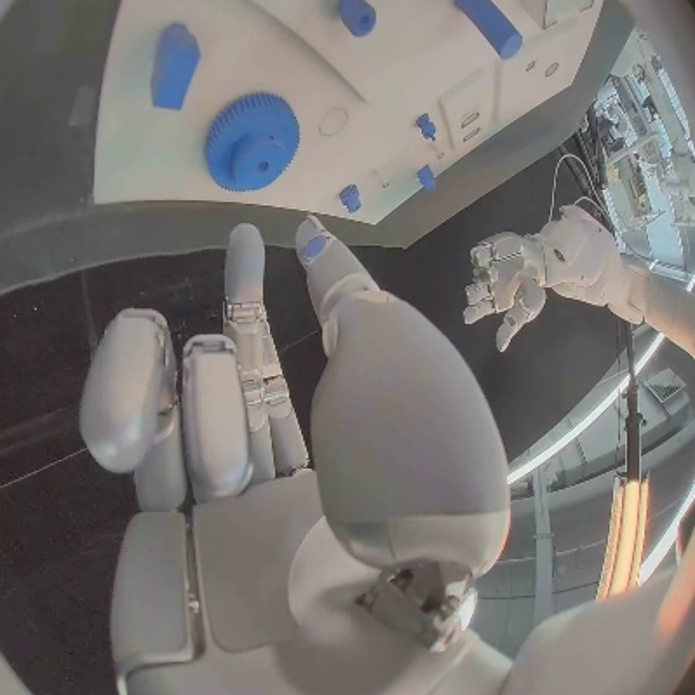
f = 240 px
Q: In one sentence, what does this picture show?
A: It shows a robotic hand near a white board fitted with blue parts, with another robotic hand off to the right.
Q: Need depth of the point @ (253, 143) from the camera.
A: Roughly 10.1cm
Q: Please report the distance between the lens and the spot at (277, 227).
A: Roughly 24.7cm
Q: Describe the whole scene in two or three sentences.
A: A pale robotic hand with jointed fingers fills the foreground, seen through a wide, distorted lens. Above it is a light-coloured board holding several blue parts, including a toothed gear. A second robotic hand is visible on the right, with bright strip lights and equipment behind it.
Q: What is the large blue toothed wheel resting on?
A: The white board
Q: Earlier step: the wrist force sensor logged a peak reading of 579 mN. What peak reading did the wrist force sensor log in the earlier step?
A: 579 mN
